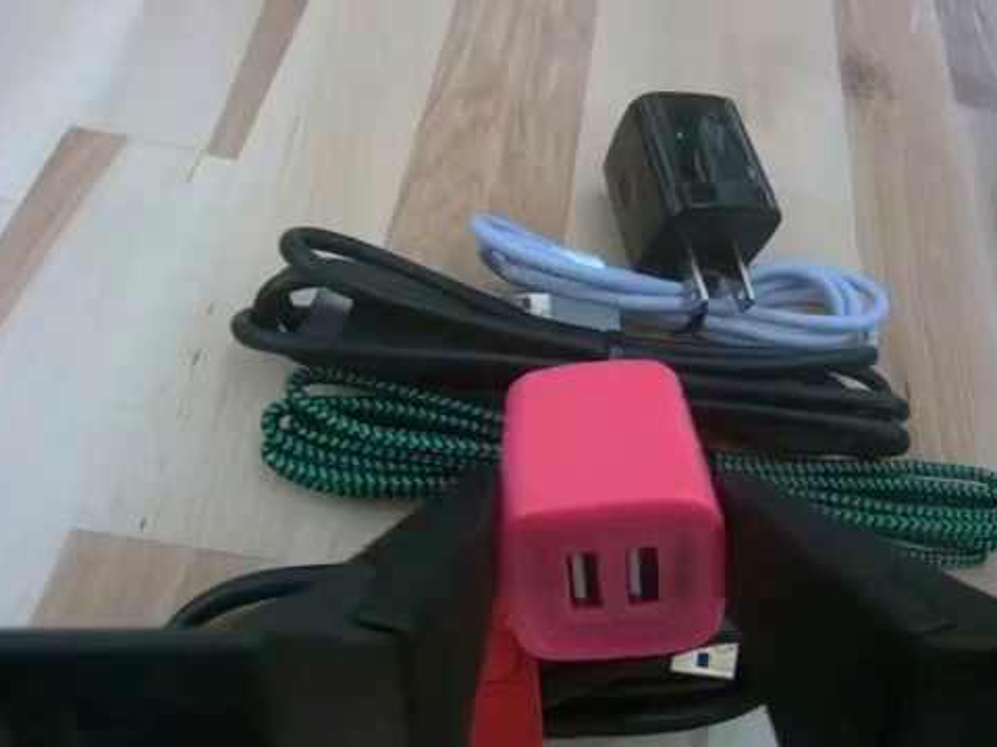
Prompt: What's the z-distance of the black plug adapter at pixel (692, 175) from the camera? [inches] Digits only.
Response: 6.3

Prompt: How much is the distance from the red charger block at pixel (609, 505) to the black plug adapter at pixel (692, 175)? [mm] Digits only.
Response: 98

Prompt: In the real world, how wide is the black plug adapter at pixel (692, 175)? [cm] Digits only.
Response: 4.9

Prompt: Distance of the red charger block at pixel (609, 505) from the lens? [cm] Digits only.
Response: 9.3

